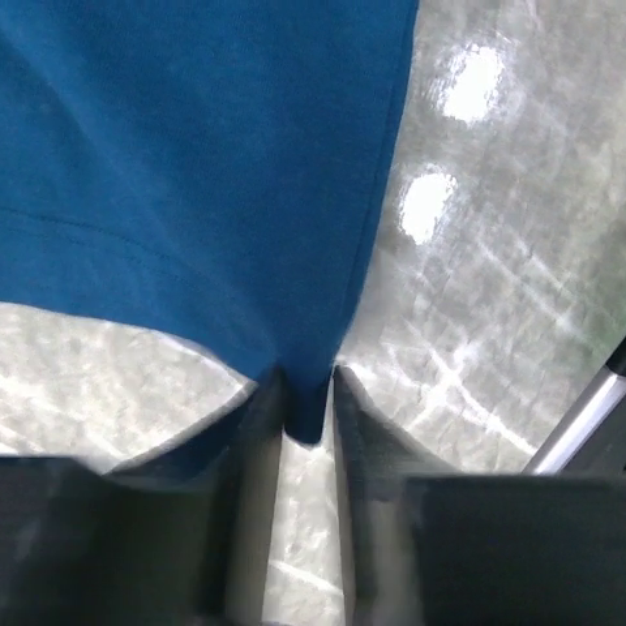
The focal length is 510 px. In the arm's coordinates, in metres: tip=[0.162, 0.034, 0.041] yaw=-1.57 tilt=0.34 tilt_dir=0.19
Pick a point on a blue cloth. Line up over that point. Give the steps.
Blue cloth: pixel (167, 166)
Where the gripper would land: (316, 334)
Offset right in the image ≈ -0.044 m
Offset up in the image ≈ 0.053 m
Image right, in the arm's axes = (cos(yaw), sin(yaw)) = (cos(-1.57), sin(-1.57)) = (0.001, -1.000)
Image up, in the arm's axes = (-sin(yaw), cos(yaw)) = (1.000, 0.001)
Move = offset right · image right + offset up · image up = -0.044 · (0.001, -1.000) + 0.053 · (1.000, 0.001) = (0.053, 0.044) m
New position = tip + move = (0.162, 0.034) + (0.053, 0.044) = (0.215, 0.078) m
Length of the move = √(0.053² + 0.044²) = 0.069 m
Lined up before the move (within 0.02 m)? 0.069 ≥ 0.02, so no
